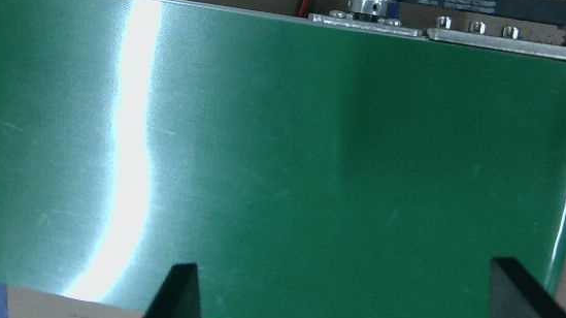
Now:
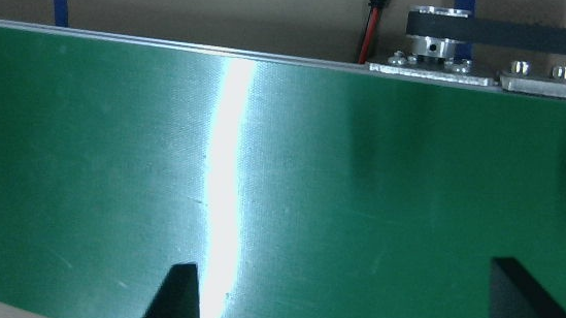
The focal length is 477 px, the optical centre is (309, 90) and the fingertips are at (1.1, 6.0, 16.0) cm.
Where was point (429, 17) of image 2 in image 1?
out of view
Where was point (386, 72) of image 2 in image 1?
[328, 23]
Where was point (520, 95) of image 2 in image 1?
[444, 44]
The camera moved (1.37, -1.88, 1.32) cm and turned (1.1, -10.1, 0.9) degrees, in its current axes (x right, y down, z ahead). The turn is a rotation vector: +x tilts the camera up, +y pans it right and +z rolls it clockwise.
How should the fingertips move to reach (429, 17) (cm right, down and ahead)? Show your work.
Same point in image 1: out of view, so can't triangulate
Depth: about 20.5 cm
Right of the camera = (x - centre x) * depth / focal length = (429 - 309) * 20.5 / 477 = 5.2 cm
Down from the camera = (y - centre y) * depth / focal length = (17 - 90) * 20.5 / 477 = -3.1 cm
Offset = (right, down, depth) - fingertips = (5.2, -3.1, 20.5) - (1.1, 6.0, 16.0) = (4.1, -9.1, 4.5) cm
Between the fingers? no
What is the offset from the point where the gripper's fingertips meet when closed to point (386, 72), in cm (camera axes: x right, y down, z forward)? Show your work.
Same point in image 1: (328, 23)
Lens distortion: small
Without the rotation = (328, 23) rotated by (-1.1, 10.1, -0.9) degrees = (413, 30)
Disparity in y = 30 - 72 = -42 px
Pixels from centre = 30 - 90 = -60 px
Depth = (focal length * move down - pixels from centre * move ahead) / disparity = (477 * (-1.88) - (-60) * 1.32) / (-42) = (-896.76 - (-79.2)) / (-42) = -817.56 / (-42) = 19.5 cm
Right of the camera = (x - centre x) * depth / focal length = (386 - 309) * 19.5 / 477 = 3.1 cm
Down from the camera = (y - centre y) * depth / focal length = (72 - 90) * 19.5 / 477 = -0.7 cm
Offset = (right, down, depth) - fingertips = (3.1, -0.7, 19.5) - (1.1, 6.0, 16.0) = (2.0, -6.7, 3.5) cm
Between the fingers? no
